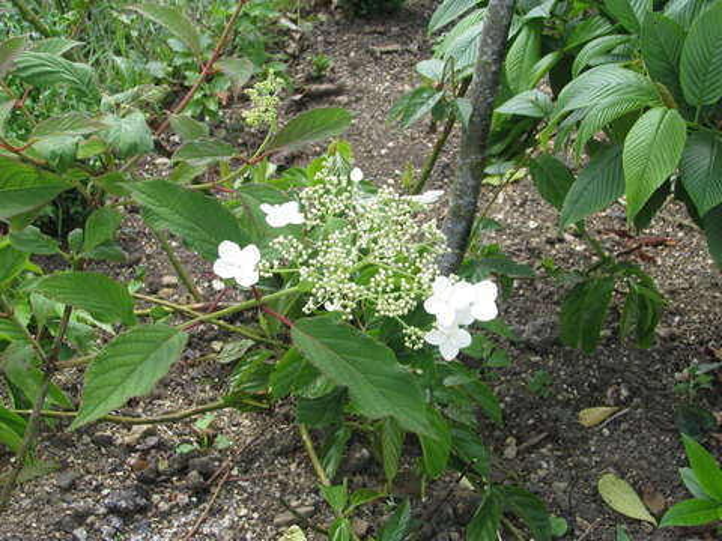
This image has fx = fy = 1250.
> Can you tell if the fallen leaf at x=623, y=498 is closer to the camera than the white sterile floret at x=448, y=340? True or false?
false
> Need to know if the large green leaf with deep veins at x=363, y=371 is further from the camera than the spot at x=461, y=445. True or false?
false
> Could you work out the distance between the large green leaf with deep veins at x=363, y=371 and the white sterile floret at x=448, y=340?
My estimate is 61 mm.
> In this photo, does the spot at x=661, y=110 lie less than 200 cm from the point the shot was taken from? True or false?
true
